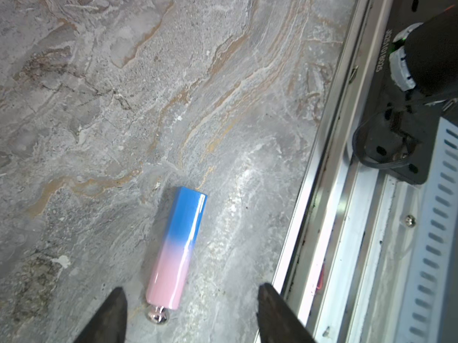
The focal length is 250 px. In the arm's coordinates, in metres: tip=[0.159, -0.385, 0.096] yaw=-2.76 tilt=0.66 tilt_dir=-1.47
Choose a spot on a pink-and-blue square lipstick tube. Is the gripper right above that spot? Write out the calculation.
Pink-and-blue square lipstick tube: pixel (168, 279)
Where the gripper would land: (172, 257)
Gap right in the picture ≈ -0.002 m
Gap up in the picture ≈ -0.011 m
Picture right, in the arm's axes = (cos(yaw), sin(yaw)) = (cos(-2.76), sin(-2.76)) = (-0.928, -0.372)
Picture up, in the arm's axes = (-sin(yaw), cos(yaw)) = (0.372, -0.928)
Move = gap right × picture right + gap up × picture up = -0.002 × (-0.928, -0.372) + (-0.011) × (0.372, -0.928) = (-0.002, 0.011) m
Target = tip + move = (0.159, -0.385) + (-0.002, 0.011) = (0.157, -0.374) m
Distance to move = √((-0.002)² + 0.011²) = 0.011 m
Lined up (within 0.02 m)? 0.011 < 0.02, so yes
